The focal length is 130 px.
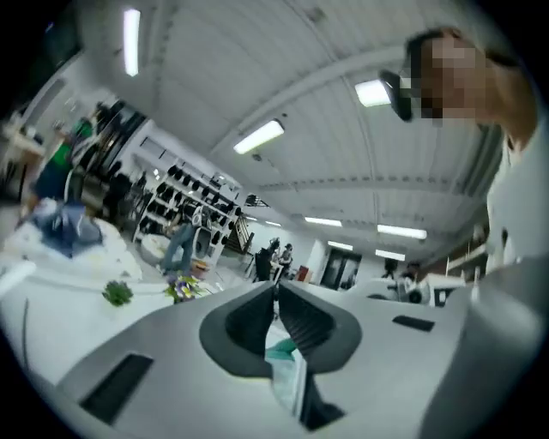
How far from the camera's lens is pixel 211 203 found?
2.927 metres

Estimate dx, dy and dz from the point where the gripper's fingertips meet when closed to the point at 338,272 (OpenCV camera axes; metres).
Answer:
(2.755, 2.285, 5.003)

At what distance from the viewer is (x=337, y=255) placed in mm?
5342

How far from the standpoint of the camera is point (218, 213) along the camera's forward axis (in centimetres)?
305.2

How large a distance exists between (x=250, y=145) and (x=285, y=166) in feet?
3.531

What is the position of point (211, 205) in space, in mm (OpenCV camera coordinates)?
(-1528, -325, 2924)

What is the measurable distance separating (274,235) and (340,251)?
9.999 feet

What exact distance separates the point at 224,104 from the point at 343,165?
92.60 inches

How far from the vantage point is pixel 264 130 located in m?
1.637

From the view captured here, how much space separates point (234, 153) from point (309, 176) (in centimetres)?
197.0

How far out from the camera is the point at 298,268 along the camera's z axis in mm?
5171

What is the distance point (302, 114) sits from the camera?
153.0 centimetres

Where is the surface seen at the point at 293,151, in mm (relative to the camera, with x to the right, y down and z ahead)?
(358, -1300, 2314)

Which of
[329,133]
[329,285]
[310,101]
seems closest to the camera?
[310,101]

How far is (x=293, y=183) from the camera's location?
339.0 cm

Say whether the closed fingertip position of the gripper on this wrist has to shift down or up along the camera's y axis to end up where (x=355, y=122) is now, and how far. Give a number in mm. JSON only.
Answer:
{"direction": "up", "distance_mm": 1331}

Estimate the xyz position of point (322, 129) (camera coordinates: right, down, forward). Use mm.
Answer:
(709, -1336, 1637)

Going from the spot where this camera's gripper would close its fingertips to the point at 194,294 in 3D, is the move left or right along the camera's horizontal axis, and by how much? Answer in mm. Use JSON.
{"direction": "left", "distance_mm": 204}

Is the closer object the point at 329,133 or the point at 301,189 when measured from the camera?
the point at 329,133

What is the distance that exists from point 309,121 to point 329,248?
5.082 m

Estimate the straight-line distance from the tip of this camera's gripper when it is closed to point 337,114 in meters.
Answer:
2.036

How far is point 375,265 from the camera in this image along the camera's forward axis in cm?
446.1

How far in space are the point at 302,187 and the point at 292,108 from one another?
1.923 meters

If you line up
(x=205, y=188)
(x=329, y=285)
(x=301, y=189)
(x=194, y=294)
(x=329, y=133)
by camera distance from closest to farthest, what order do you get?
(x=194, y=294), (x=329, y=133), (x=205, y=188), (x=301, y=189), (x=329, y=285)

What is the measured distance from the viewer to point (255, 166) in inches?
130.80

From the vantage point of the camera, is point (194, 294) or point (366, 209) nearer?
point (194, 294)

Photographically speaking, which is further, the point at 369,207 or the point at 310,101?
the point at 369,207
